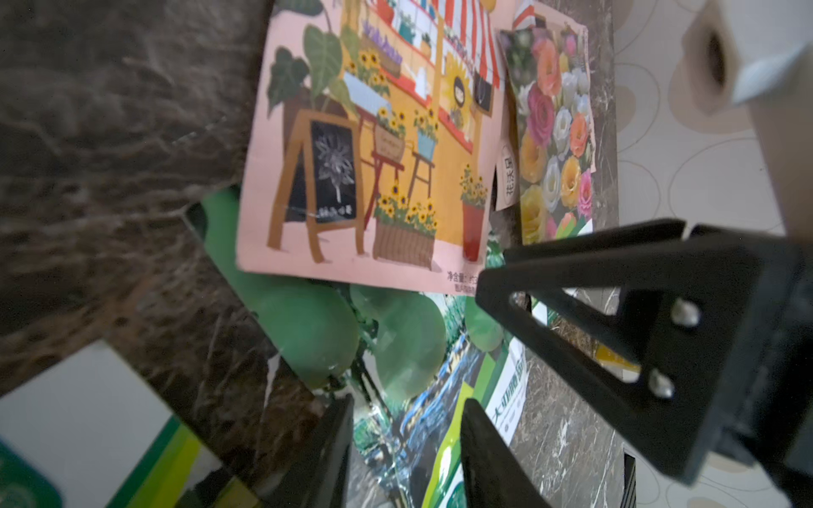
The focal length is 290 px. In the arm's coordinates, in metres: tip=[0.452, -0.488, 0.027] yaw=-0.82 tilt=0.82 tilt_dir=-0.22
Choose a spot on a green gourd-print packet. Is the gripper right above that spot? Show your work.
Green gourd-print packet: pixel (395, 343)
Where the gripper would land: (378, 397)
Gap right in the picture ≈ 0.008 m
Gap up in the picture ≈ 0.017 m
Picture right, in the arm's axes = (cos(yaw), sin(yaw)) = (cos(-0.82), sin(-0.82)) = (0.682, -0.731)
Picture up, in the arm's axes = (-sin(yaw), cos(yaw)) = (0.731, 0.682)
Move = gap right * picture right + gap up * picture up = 0.008 * (0.682, -0.731) + 0.017 * (0.731, 0.682) = (0.018, 0.006) m
Goal = tip + move = (0.452, -0.488) + (0.018, 0.006) = (0.470, -0.482) m
Length of the move = sqrt(0.018^2 + 0.006^2) = 0.019 m
Lined up (within 0.02 m)? 0.019 < 0.02, so yes
